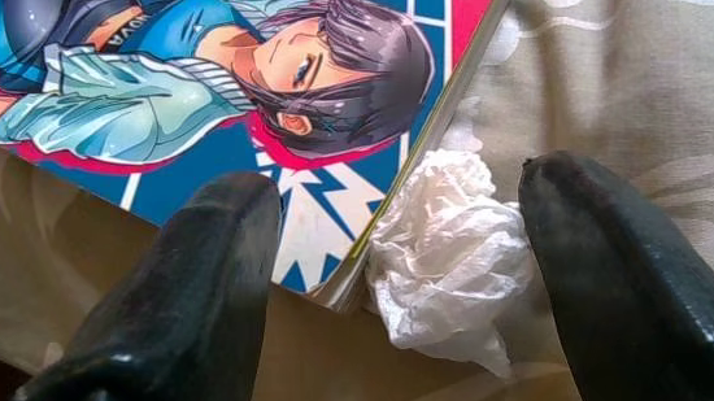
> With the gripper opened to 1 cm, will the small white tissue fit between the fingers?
no
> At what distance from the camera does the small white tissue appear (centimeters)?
I'd say 10.1 cm.
